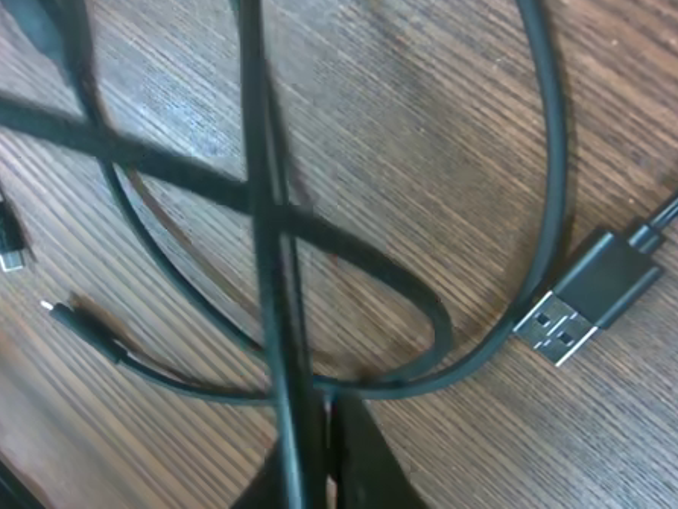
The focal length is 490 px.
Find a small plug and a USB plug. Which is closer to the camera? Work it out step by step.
Small plug: at (8, 242), depth ~ 20.4 cm
USB plug: at (613, 272), depth ~ 10.3 cm
Depths: 10.3 < 20.4
Closer: USB plug
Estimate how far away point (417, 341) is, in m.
0.135
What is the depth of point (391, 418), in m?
0.148
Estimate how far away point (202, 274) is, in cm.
16.5
